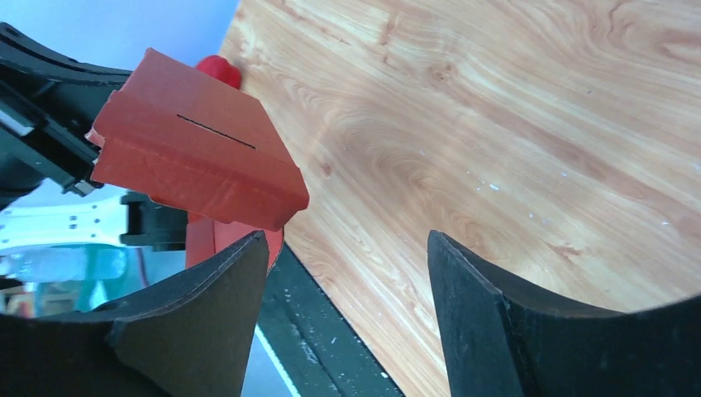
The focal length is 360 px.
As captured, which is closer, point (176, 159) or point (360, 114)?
point (176, 159)

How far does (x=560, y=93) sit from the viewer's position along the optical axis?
0.926 ft

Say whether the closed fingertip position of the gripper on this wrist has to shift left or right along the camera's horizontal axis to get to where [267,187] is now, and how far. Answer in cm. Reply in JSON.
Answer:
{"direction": "left", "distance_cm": 2.5}

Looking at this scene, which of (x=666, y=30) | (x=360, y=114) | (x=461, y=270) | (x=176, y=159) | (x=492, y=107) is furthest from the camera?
(x=360, y=114)

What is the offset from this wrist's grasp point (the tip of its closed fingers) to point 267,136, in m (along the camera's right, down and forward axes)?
(-0.036, -0.050, 0.037)

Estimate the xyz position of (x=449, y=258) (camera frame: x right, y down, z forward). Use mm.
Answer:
(32, 19, 111)

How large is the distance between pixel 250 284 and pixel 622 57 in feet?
0.995

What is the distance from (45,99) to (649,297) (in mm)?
407

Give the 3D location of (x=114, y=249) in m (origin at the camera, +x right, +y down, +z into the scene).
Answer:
(-0.508, 0.115, 0.769)

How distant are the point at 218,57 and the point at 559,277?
52.5 centimetres

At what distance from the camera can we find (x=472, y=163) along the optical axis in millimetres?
323

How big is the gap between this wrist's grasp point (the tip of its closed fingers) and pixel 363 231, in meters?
0.247

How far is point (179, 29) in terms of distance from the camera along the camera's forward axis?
1.976 feet

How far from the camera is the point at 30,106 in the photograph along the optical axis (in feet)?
0.661

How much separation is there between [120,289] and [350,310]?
65.3cm

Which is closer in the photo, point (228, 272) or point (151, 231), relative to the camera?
point (228, 272)

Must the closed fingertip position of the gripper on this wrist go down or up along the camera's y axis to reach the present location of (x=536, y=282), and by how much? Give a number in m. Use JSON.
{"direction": "down", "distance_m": 0.051}

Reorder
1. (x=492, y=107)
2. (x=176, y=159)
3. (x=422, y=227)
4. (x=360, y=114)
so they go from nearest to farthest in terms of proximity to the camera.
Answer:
(x=176, y=159)
(x=492, y=107)
(x=422, y=227)
(x=360, y=114)

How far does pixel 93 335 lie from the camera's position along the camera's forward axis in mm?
48

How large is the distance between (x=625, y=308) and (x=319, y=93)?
0.374m

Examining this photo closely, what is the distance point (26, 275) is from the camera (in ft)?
2.142

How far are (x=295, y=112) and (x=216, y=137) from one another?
1.125ft

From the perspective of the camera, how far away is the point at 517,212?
0.296 meters

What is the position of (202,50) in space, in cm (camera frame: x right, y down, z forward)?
(-26.4, -26.7, 64.7)

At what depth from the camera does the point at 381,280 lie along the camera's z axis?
0.374 m

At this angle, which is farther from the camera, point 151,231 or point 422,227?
point 151,231

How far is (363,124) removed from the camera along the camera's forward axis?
405mm
